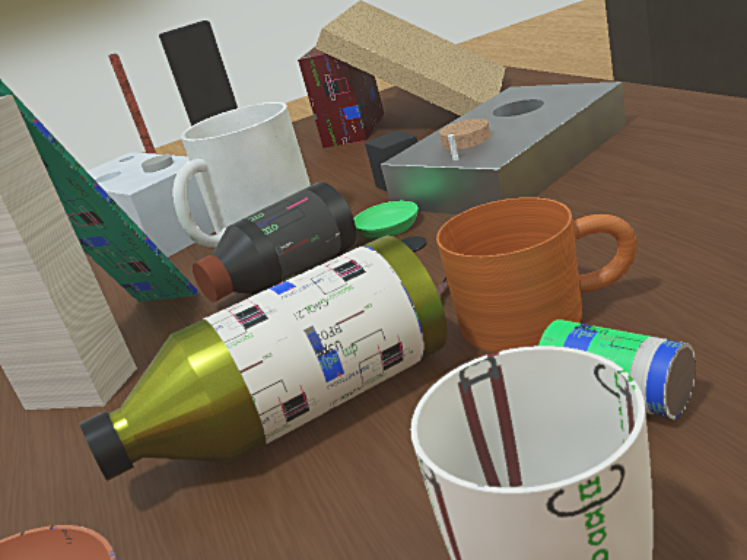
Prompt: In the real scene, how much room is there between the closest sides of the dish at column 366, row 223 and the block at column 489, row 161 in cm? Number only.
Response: 0.5

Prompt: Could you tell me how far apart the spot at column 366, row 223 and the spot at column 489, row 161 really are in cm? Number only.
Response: 11.2

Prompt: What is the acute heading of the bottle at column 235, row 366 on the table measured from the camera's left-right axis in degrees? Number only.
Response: 30

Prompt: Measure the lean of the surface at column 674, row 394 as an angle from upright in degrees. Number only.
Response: 0

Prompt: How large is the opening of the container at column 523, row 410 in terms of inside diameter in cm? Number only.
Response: 6.8

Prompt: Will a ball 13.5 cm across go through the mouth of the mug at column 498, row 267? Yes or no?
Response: no

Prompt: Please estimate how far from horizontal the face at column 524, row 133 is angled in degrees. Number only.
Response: 0

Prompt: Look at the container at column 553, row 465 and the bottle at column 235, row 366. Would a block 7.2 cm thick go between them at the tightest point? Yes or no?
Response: yes

